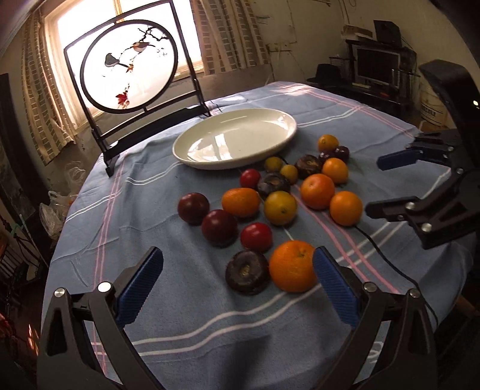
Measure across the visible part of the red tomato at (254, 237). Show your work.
Physical span: about 3.2 cm
Opposite edges: (240, 237), (272, 237)
Apparent span = 272 - 240 = 32 px
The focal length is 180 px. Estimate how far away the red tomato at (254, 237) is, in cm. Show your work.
Distance = focal length * physical span / apparent span = 180 * 3.2 / 32 = 18.0 cm
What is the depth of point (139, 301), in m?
0.072
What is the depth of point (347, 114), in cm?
38.9
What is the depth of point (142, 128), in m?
0.481
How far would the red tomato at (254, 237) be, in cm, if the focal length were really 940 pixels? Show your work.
Distance = focal length * physical span / apparent span = 940 * 3.2 / 32 = 94.0 cm
